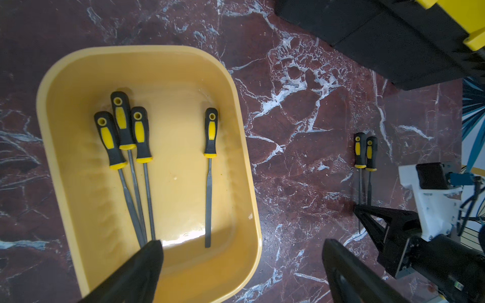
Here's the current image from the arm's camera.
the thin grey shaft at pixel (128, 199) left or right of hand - Left
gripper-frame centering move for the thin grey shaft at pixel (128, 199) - 13.3 centimetres to the left and 5.0 centimetres down
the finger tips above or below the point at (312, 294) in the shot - Above
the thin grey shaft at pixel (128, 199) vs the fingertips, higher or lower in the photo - Higher
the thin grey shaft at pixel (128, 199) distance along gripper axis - 9.2 centimetres
